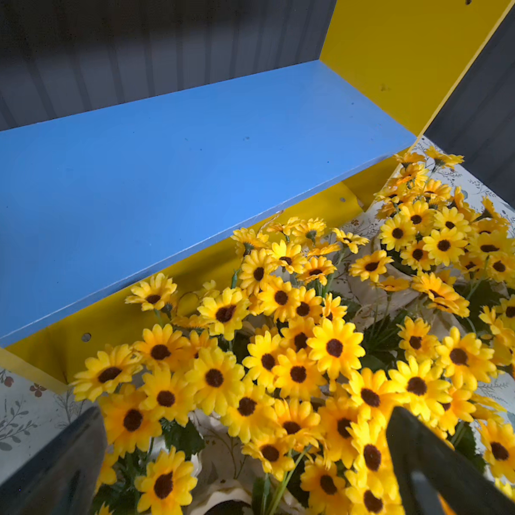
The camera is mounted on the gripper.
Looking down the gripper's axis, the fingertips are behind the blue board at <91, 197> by 7.4 inches.
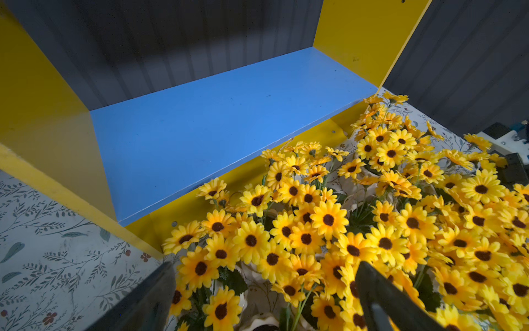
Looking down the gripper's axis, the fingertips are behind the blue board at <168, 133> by 7.9 inches.
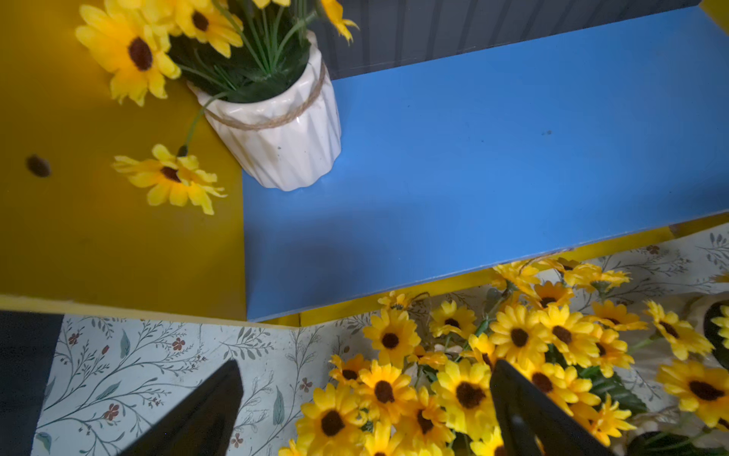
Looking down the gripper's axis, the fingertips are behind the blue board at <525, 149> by 6.4 inches.
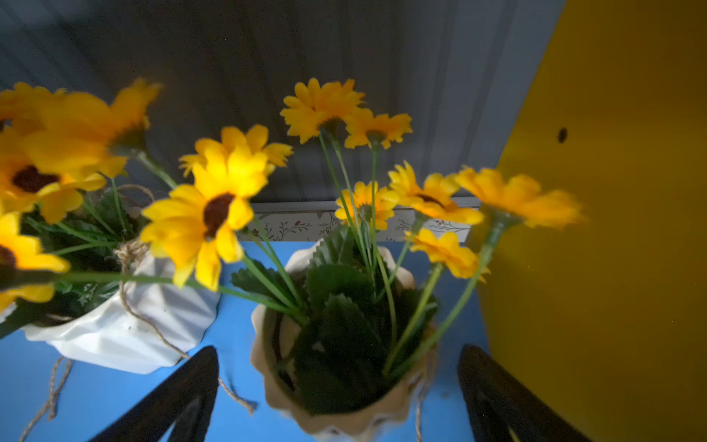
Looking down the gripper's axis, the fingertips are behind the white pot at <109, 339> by 1.6 inches.
